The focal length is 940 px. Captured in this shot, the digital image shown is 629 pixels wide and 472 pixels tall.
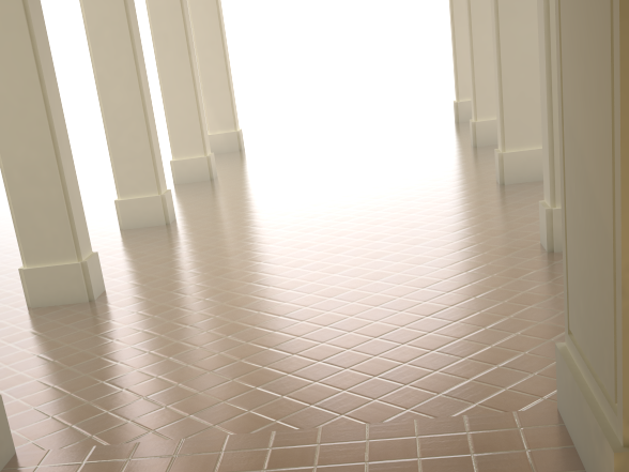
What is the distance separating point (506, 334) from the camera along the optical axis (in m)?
7.12

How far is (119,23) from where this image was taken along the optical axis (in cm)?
1289

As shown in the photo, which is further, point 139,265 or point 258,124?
point 258,124

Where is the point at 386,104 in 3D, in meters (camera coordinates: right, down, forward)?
(1.97, -3.57, 26.86)

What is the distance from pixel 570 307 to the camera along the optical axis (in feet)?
17.4

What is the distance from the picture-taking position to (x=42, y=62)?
9288 millimetres

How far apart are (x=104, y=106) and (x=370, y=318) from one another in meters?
6.67

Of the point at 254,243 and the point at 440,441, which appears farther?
the point at 254,243

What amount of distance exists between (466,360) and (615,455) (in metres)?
2.55

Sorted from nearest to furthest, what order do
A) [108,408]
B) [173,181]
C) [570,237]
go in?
[570,237]
[108,408]
[173,181]

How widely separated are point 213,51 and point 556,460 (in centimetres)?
1664

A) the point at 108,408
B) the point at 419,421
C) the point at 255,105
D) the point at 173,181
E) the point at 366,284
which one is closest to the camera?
the point at 419,421

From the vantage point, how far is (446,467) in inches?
201

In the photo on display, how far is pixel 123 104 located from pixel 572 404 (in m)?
9.33

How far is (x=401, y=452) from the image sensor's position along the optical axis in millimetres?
5349

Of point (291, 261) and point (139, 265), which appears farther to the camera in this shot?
point (139, 265)

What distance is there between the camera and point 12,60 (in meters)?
9.22

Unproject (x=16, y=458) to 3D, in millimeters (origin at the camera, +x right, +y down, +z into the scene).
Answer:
(-1948, 1442, 5909)

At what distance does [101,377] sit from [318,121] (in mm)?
18076

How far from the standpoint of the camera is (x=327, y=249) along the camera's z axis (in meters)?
10.6

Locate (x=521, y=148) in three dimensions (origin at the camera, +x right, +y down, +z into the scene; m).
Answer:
(2.74, -1.13, 12.92)

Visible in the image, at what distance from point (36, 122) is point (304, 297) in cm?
316

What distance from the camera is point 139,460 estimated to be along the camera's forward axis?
18.5 feet
